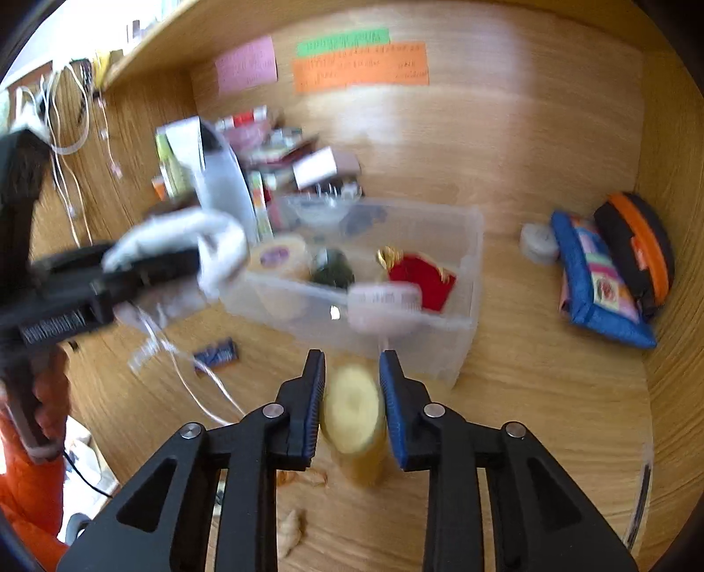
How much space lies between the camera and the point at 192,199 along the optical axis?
1.003ft

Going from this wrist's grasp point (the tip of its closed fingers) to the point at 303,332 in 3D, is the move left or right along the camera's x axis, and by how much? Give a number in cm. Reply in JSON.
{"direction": "left", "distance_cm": 4.2}

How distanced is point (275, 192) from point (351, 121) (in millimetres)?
157

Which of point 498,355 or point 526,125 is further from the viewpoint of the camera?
point 526,125

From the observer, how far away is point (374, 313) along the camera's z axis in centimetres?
18.3

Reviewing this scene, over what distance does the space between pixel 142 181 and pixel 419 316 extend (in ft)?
1.73

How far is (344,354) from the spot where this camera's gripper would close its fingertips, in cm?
10.9

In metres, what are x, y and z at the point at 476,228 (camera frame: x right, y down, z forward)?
(0.133, -0.068, 0.253)

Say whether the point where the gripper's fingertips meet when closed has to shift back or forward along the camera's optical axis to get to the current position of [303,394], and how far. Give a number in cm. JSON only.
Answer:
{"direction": "back", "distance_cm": 4.6}

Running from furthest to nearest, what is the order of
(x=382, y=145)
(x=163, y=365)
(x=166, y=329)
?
1. (x=382, y=145)
2. (x=166, y=329)
3. (x=163, y=365)

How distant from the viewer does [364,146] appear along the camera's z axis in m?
0.36

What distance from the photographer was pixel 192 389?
0.709 feet

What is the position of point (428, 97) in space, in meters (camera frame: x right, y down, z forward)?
(0.105, -0.260, 0.278)

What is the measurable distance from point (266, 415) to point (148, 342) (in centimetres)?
29.7

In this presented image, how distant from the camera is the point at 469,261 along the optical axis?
0.28m

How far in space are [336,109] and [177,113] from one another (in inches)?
13.48

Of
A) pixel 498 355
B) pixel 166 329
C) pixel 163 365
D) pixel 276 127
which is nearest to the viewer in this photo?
pixel 498 355

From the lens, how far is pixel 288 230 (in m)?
0.39

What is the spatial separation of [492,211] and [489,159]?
78 millimetres

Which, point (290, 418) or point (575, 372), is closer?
point (290, 418)

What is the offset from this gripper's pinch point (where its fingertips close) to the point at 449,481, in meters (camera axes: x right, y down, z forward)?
(0.022, 0.006, -0.082)

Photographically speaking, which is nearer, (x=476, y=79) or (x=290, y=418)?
(x=290, y=418)

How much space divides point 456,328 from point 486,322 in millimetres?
110

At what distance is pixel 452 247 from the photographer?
288mm

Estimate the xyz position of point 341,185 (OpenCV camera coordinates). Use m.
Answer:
(-0.011, -0.159, 0.374)

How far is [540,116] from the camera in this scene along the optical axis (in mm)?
222

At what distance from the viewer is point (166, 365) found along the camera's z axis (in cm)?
23.9
